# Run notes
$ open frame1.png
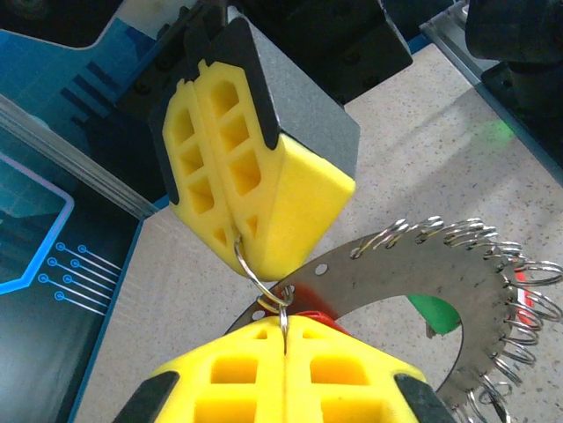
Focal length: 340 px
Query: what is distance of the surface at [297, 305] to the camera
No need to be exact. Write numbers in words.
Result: Four inches.
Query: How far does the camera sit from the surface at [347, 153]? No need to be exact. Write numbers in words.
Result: Four inches.
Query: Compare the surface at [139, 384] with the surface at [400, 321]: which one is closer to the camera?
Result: The surface at [400, 321].
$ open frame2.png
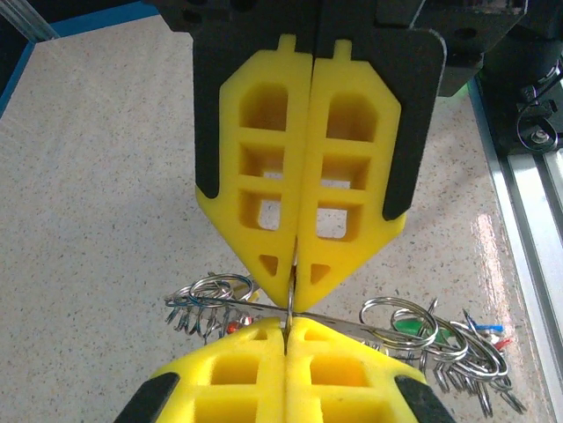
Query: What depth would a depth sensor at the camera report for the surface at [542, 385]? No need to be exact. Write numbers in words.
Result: Ten inches.
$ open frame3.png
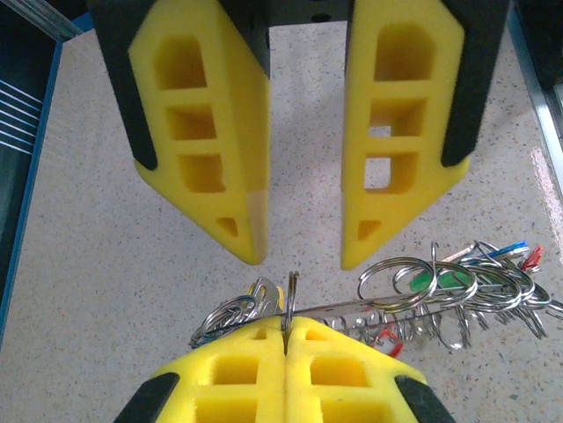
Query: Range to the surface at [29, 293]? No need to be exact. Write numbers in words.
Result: Twenty inches.
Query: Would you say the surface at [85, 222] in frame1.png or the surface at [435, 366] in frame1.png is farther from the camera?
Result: The surface at [85, 222] in frame1.png.
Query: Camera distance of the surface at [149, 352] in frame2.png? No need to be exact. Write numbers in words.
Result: Thirteen inches.
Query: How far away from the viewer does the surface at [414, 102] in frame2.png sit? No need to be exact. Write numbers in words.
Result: Three inches.
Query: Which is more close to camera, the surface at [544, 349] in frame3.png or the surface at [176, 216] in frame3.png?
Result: The surface at [544, 349] in frame3.png.
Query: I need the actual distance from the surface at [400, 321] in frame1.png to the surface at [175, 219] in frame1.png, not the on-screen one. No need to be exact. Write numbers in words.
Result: Twenty-one inches.
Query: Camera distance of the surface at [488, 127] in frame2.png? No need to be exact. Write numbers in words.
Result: Fourteen inches.
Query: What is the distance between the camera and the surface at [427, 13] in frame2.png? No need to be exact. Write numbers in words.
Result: Three inches.
